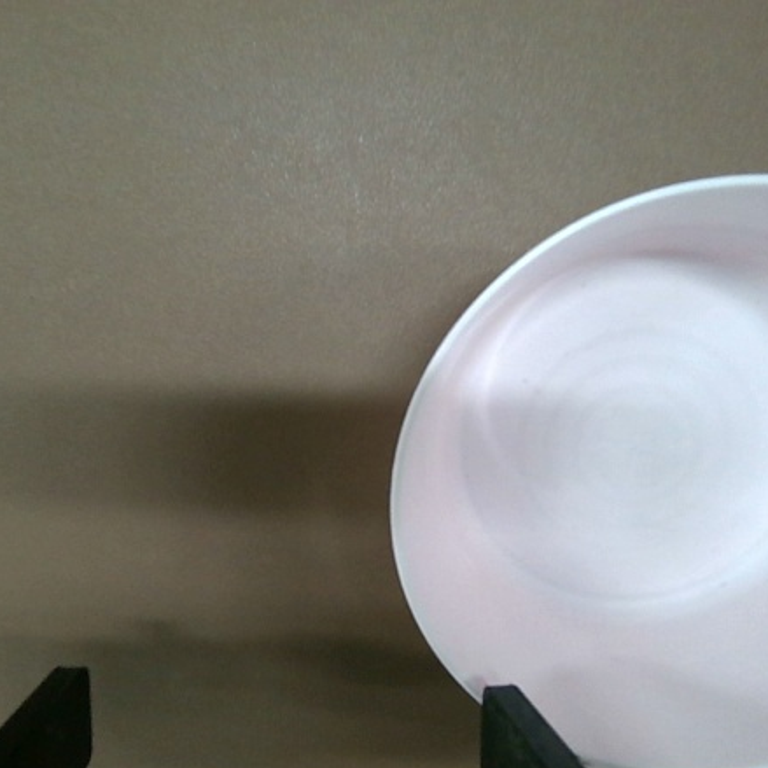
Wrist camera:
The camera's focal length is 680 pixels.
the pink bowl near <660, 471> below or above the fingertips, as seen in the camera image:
above
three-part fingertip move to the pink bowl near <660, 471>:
9.2 centimeters right, 5.1 centimeters up, 1.0 centimeters forward
